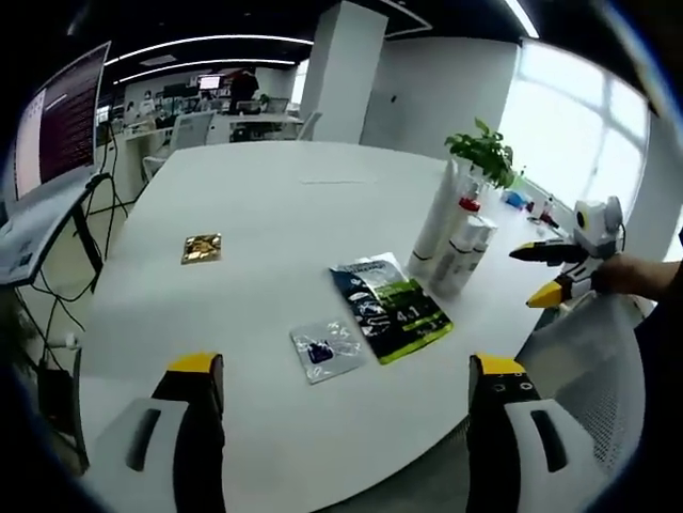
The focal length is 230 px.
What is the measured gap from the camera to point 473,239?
0.833 ft

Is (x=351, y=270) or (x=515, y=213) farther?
(x=515, y=213)

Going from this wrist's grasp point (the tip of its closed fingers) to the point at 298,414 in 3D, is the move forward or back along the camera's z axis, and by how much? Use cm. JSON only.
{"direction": "forward", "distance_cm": 3.4}

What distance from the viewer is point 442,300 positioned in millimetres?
305

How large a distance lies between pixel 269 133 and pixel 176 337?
11.525 ft

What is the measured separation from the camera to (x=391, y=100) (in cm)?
293.6

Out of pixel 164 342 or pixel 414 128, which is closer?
pixel 164 342

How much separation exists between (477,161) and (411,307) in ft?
3.077

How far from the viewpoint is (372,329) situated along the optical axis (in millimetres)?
243

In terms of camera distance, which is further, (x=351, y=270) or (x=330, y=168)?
(x=330, y=168)

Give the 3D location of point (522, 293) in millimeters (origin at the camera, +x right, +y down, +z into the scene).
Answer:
(364, 77, 359)

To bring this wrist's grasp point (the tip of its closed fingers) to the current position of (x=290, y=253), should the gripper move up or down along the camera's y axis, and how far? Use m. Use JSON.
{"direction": "up", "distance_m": 0.054}

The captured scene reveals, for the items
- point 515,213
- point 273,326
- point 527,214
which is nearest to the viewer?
point 273,326

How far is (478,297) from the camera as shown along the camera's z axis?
1.068ft

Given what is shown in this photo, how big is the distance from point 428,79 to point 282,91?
3814 millimetres

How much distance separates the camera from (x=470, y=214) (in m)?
0.292

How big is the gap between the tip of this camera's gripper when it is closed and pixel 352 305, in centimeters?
14.1

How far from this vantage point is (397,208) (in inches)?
21.03

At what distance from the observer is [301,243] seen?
0.352m

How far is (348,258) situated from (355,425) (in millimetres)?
238

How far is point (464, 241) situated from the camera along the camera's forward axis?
25.7 centimetres

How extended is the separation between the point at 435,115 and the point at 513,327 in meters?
3.068

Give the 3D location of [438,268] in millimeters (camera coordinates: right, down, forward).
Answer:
(128, 17, 299)

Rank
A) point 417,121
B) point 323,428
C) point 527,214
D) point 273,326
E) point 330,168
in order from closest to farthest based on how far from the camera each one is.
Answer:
point 323,428
point 273,326
point 330,168
point 527,214
point 417,121

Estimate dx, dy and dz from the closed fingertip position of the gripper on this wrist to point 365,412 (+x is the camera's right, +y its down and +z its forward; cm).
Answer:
(2.0, 9.1, 4.6)

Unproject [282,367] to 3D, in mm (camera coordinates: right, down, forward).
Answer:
(-62, 106, 192)

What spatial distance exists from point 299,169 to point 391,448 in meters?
0.694
